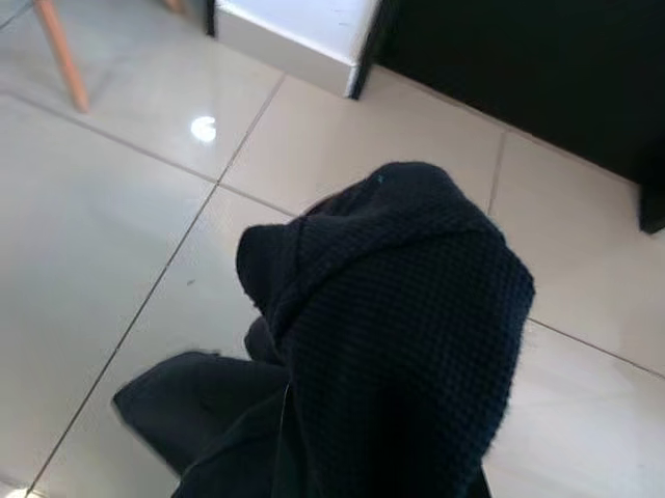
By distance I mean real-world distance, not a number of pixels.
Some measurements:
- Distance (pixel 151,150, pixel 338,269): 0.936 metres.
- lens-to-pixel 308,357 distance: 0.066 metres.
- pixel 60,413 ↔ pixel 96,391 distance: 0.054 metres.
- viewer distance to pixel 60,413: 0.662 metres.
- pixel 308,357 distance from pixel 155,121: 0.979 metres.
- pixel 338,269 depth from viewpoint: 0.066 metres.
